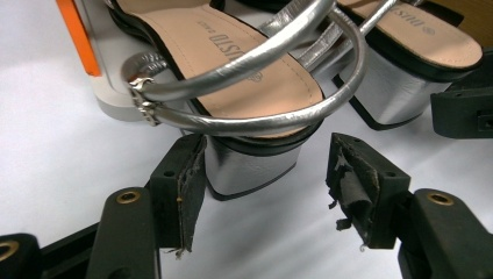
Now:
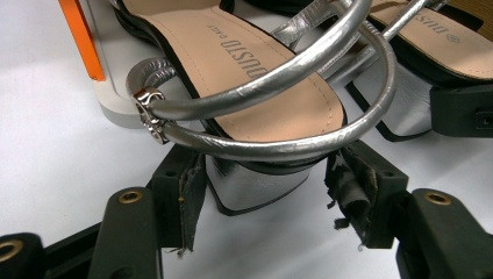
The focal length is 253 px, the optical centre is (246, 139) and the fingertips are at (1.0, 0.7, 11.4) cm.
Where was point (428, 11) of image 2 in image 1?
[407, 6]
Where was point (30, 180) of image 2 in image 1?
[30, 175]
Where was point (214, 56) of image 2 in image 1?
[203, 50]
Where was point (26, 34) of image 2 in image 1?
[23, 33]
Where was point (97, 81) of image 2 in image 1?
[93, 77]
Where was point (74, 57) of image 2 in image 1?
[71, 55]
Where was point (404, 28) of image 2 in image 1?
[381, 21]
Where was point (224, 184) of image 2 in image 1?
[217, 171]
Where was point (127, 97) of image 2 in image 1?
[123, 90]
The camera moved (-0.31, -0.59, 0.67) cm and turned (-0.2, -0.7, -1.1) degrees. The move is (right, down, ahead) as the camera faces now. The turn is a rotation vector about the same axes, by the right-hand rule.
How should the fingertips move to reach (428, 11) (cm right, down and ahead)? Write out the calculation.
In image 1: (407, 6)
Lens distortion: small
Without the rotation = (407, 6) rotated by (0.2, 0.7, 1.1) degrees = (414, 7)
Shift in x = 414 - 428 = -14 px
Pixels from centre = 414 - 246 = 168 px
Depth = (focal length * move right - pixels from centre * move ahead) / shift = (253 * (-0.31) - 168 * 0.67) / (-14) = (-78.43 - 112.56) / (-14) = -190.99 / (-14) = 13.6 cm
Right of the camera ≈ 9.9 cm
Down from the camera ≈ -7.0 cm
From the fingertips = (right, down, depth) - fingertips = (9.9, -7.0, 13.6) - (1.0, 0.7, 11.4) = (8.9, -7.7, 2.2) cm
Is that point where the fingertips would close? no
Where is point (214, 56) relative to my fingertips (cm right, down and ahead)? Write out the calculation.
In image 1: (203, 50)
Lens distortion: small
Without the rotation = (203, 50) rotated by (0.2, 0.7, 1.1) degrees = (208, 48)
Shift in y = 48 - 56 = -8 px, too small to triangulate
Depth by eye ≈ 9.0 cm
Right of the camera = (x - centre x) * depth / focal length = (214 - 246) * 9.0 / 253 = -1.1 cm
Down from the camera = (y - centre y) * depth / focal length = (56 - 139) * 9.0 / 253 = -3.0 cm
From the fingertips = (right, down, depth) - fingertips = (-1.1, -3.0, 9.0) - (1.0, 0.7, 11.4) = (-2.1, -3.7, -2.4) cm
Is that point where the fingertips would close? no
